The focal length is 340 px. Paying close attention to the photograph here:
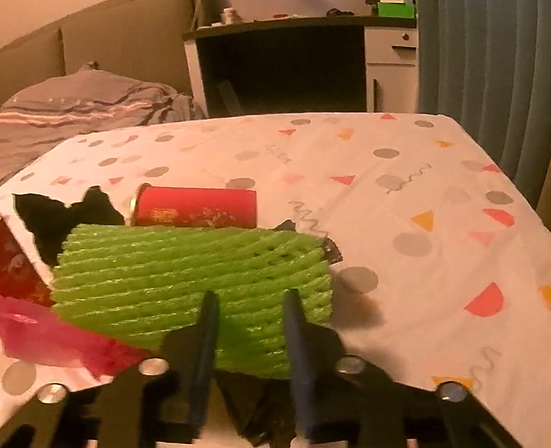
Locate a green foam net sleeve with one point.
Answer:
(191, 279)

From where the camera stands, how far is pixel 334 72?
4.287 ft

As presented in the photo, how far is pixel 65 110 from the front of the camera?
1.346 m

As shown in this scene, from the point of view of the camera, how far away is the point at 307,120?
527 millimetres

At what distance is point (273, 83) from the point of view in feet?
4.924

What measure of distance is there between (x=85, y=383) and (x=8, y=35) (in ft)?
9.131

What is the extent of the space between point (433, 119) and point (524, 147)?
0.553 feet

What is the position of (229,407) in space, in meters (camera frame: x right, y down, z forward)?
(-0.021, 0.090, 0.149)

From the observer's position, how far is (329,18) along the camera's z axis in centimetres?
111.7

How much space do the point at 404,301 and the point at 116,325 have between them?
0.565 ft

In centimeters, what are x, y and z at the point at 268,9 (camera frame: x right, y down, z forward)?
(-2.1, -113.8, 156.1)

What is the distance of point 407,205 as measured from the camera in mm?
302

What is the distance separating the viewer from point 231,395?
0.464ft

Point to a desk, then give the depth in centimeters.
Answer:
[296,58], 136.3 centimeters

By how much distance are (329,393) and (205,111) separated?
4.693 ft

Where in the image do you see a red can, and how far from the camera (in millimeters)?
(197, 207), 219 millimeters

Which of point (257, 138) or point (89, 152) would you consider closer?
point (257, 138)

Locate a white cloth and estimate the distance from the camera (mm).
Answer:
(418,246), 254 mm

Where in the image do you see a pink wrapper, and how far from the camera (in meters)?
[53, 340], 0.132 meters

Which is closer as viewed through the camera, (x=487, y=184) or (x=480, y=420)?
(x=480, y=420)

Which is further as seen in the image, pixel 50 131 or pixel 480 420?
pixel 50 131

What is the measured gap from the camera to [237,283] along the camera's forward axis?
0.128 meters
